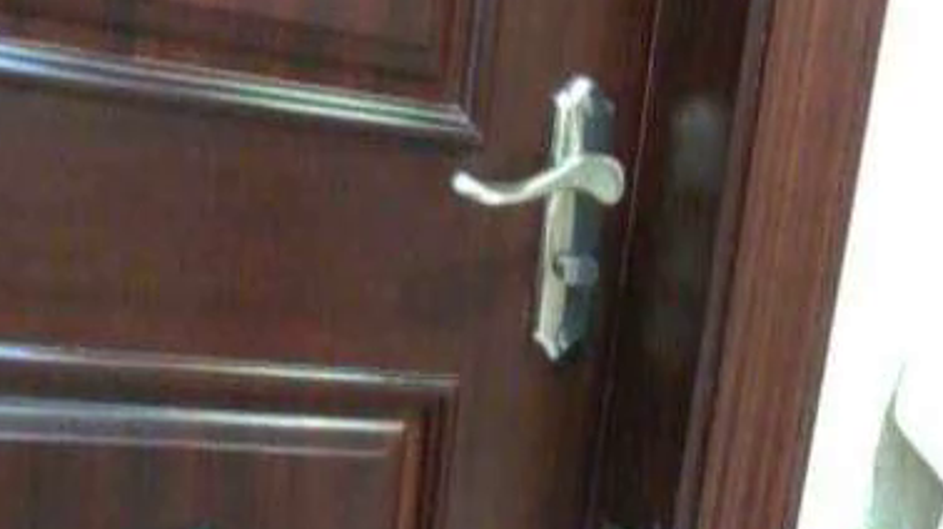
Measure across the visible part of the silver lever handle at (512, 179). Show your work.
True size ≈ 11.5 cm
Edge pixels: (452, 181), (624, 177)
Size in the image = √((624 − 452)² + (181 − 177)²) = 172 px
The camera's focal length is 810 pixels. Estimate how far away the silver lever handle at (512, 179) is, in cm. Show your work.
Distance from the camera = focal length × true size / size in the image = 810 × 11.5 / 172 = 54.2 cm
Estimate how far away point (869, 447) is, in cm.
55.5
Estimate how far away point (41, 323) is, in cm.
51.2
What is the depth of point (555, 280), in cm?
57.5
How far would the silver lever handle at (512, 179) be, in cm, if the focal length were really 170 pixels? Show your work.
Distance from the camera = focal length × true size / size in the image = 170 × 11.5 / 172 = 11.4 cm
